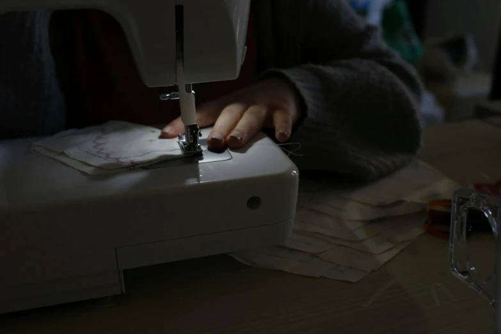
The distance between the lens and the metal presser foot at <190, 140> is 782 mm.
The true width of the metal presser foot at <190, 140> is 23 mm.
